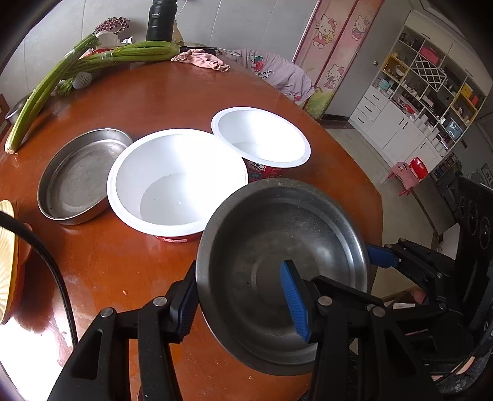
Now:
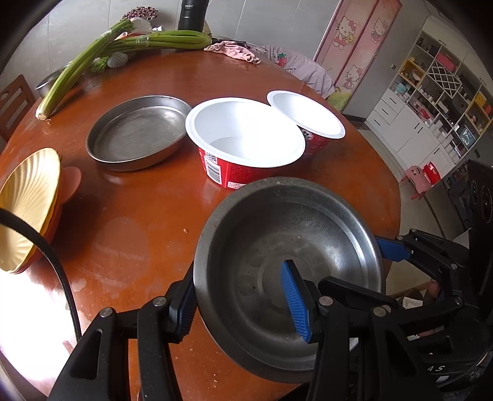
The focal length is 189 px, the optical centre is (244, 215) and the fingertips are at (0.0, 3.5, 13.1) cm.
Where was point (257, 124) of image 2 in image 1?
[200, 157]
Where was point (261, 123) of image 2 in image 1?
[203, 156]
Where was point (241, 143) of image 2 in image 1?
[184, 180]
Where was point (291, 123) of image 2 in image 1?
[233, 155]
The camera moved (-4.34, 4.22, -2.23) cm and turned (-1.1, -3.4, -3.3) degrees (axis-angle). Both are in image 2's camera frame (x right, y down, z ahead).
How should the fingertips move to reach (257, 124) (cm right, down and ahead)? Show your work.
In image 1: (200, 157)
Lens distortion: too large to triangulate
Depth ≈ 19.5 cm
Right of the camera ≈ 1.5 cm
Down from the camera ≈ -10.2 cm
From the fingertips = (right, down, depth) - fingertips = (1.5, -10.2, 19.5) - (0.0, 3.5, 13.1) = (1.5, -13.7, 6.4) cm
Would closing now pinch that exact spot? no
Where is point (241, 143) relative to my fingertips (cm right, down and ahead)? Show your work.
In image 1: (184, 180)
Lens distortion: small
Without the rotation = (184, 180) rotated by (1.1, 3.4, 3.3) degrees = (198, 174)
Parallax in x = 198 - 241 = -43 px
Pixels from centre = 198 - 244 = -46 px
Depth = (focal length · move right - pixels from centre · move ahead) / parallax = (189 · (-4.34) - (-46) · (-2.23)) / (-43) = (-820.26 - 102.58) / (-43) = -922.84 / (-43) = 21.5 cm
Right of the camera ≈ -0.4 cm
Down from the camera ≈ -8.7 cm
From the fingertips = (right, down, depth) - fingertips = (-0.4, -8.7, 21.5) - (0.0, 3.5, 13.1) = (-0.4, -12.2, 8.4) cm
Would closing now pinch that exact spot? no
